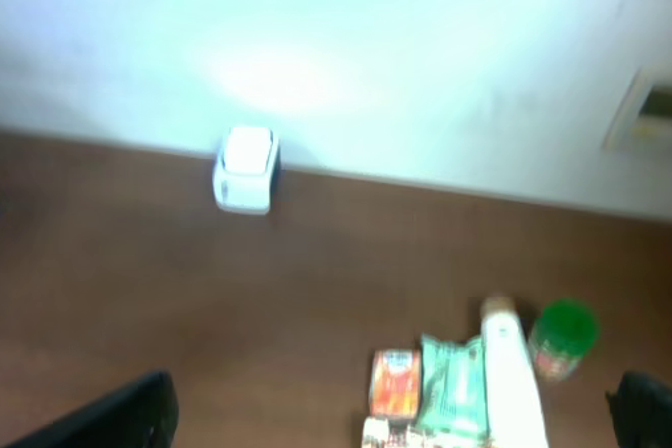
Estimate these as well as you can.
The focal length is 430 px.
Q: Distance and direction, both horizontal and vertical, from the gripper's aim to the green packet? (in millimetres) Just the number. Positive means right and up.
A: (67, -298)
Q: In the approach direction, what's the distance between the fingertips and the green packet? (in millimetres) Just the number.
A: 272
